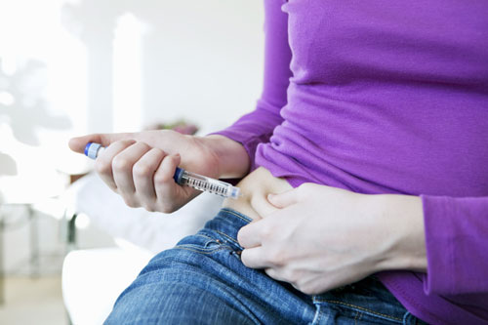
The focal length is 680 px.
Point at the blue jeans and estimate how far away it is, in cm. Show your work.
Position in the image: (240, 291)
Edge pixels: (138, 279), (419, 320)
Size in pixels = sqrt((419 - 138)^2 + (320 - 279)^2) = 284 px
Actual size ≈ 25.2 cm
Depth = focal length * actual size / size in pixels = 680 * 25.2 / 284 = 60.3 cm
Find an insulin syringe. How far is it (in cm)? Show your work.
Position in the image: (183, 178)
Edge pixels: (85, 146), (239, 193)
Size in pixels = sqrt((239 - 85)^2 + (193 - 146)^2) = 161 px
Actual size ≈ 15.8 cm
Depth = focal length * actual size / size in pixels = 680 * 15.8 / 161 = 66.7 cm
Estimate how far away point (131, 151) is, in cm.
65.3
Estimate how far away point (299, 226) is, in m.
0.587
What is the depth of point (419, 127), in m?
0.624
